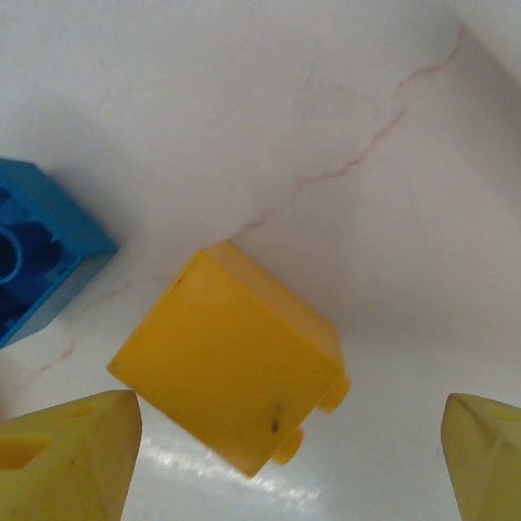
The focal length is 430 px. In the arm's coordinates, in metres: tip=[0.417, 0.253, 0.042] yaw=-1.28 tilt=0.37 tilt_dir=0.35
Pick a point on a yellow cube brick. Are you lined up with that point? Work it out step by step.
Yellow cube brick: at (229, 369)
Going straight down, the gripper lands at: (292, 413)
Error right in the image ≈ -0.013 m
Error up in the image ≈ 0.013 m
Image right, in the arm's axes = (cos(yaw), sin(yaw)) = (cos(-1.28), sin(-1.28)) = (0.287, -0.958)
Image up, in the arm's axes = (-sin(yaw), cos(yaw)) = (0.958, 0.287)
Move = error right · image right + error up · image up = -0.013 · (0.287, -0.958) + 0.013 · (0.958, 0.287) = (0.009, 0.016) m
Goal = tip + move = (0.417, 0.253) + (0.009, 0.016) = (0.426, 0.269) m
Length of the move = √(0.009² + 0.016²) = 0.018 m
Lined up (within 0.02 m)? 0.018 < 0.02, so yes
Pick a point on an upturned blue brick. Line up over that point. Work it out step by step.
Upturned blue brick: at (12, 250)
Going straight down, the gripper lands at: (292, 413)
Error right in the image ≈ -0.066 m
Error up in the image ≈ 0.035 m
Image right, in the arm's axes = (cos(yaw), sin(yaw)) = (cos(-1.28), sin(-1.28)) = (0.287, -0.958)
Image up, in the arm's axes = (-sin(yaw), cos(yaw)) = (0.958, 0.287)
Move = error right · image right + error up · image up = -0.066 · (0.287, -0.958) + 0.035 · (0.958, 0.287) = (0.015, 0.073) m
Goal = tip + move = (0.417, 0.253) + (0.015, 0.073) = (0.432, 0.326) m
Length of the move = √(0.015² + 0.073²) = 0.075 m
Lined up before the move (within 0.02 m)? 0.075 ≥ 0.02, so no
